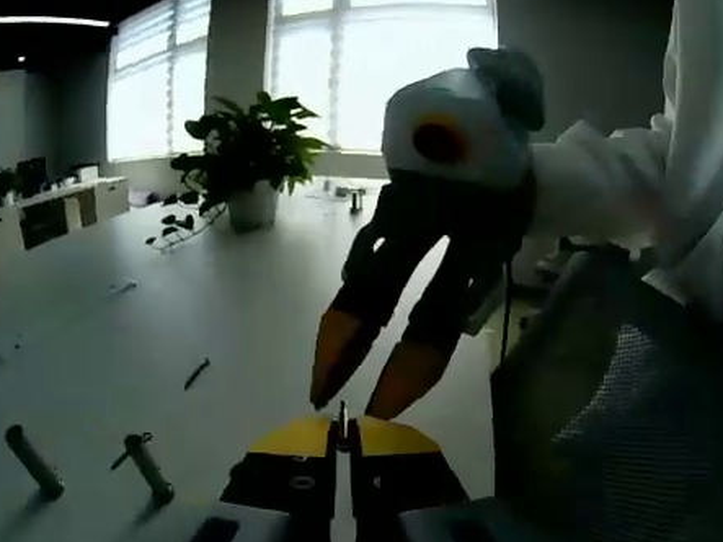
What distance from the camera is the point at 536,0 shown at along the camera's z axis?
5.403 feet

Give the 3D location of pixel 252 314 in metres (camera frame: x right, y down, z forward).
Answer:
(-0.149, 0.060, 0.456)

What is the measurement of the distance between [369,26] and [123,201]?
8.650ft

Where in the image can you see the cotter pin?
(341, 418)

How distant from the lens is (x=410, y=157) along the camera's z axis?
166mm

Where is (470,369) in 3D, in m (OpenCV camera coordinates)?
(0.122, 0.109, 0.361)

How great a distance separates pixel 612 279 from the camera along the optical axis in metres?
0.242

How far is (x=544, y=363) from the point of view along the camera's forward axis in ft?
0.957

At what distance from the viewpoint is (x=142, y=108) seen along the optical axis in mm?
2908

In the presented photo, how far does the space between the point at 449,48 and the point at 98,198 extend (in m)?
3.140

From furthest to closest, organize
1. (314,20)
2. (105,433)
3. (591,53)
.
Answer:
(314,20) → (591,53) → (105,433)

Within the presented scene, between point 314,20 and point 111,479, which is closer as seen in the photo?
point 111,479

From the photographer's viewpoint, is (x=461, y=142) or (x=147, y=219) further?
(x=147, y=219)

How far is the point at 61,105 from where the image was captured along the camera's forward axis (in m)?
3.197

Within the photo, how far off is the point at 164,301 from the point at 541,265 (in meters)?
1.659

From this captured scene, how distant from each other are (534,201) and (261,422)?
0.276 metres

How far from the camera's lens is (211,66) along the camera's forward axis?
8.042ft

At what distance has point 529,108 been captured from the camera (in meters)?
0.139
